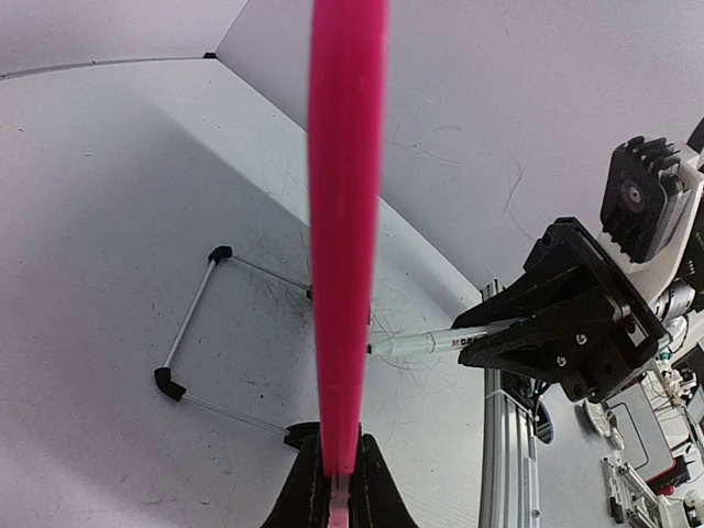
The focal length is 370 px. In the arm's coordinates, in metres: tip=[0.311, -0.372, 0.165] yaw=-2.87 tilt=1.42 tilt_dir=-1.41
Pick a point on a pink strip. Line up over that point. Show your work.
Pink strip: at (348, 54)
Spot straight below the gripper: (185, 520)
Offset right in the picture ~ -0.055 m, ignoring height (the point only appears right of the landing spot because of the viewpoint)
Offset up in the picture ~ -0.011 m, ignoring height (the point only appears above the landing spot because of the viewpoint)
Picture right, in the arm's axes = (cos(yaw), sin(yaw)) = (cos(-2.87), sin(-2.87)) = (-0.963, -0.268)
Picture up, in the arm's axes = (-sin(yaw), cos(yaw)) = (0.268, -0.963)
Move = offset right * picture right + offset up * picture up = -0.055 * (-0.963, -0.268) + (-0.011) * (0.268, -0.963) = (0.050, 0.025) m
New position = tip + move = (0.311, -0.372) + (0.050, 0.025) = (0.361, -0.347) m
Distance to move = sqrt(0.050**2 + 0.025**2) = 0.056 m
Lined up before moving (within 0.02 m)? 0.056 >= 0.02, so no
